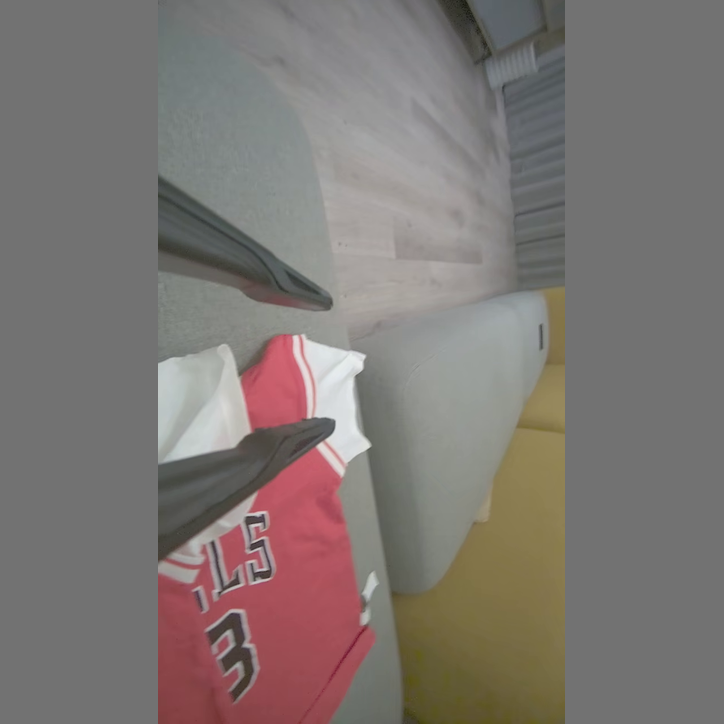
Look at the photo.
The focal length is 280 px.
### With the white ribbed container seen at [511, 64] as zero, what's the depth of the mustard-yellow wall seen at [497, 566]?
-51.2 inches

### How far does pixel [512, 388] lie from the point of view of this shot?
39.9 inches

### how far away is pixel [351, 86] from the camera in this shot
34.9 inches

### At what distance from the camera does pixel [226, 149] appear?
8.6 inches

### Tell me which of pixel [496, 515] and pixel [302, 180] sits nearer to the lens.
pixel [302, 180]

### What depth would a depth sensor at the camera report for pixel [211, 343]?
7.9 inches

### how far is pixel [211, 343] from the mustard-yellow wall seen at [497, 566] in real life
34.7 inches

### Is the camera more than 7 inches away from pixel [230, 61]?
yes

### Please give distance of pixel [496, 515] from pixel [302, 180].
40.4 inches

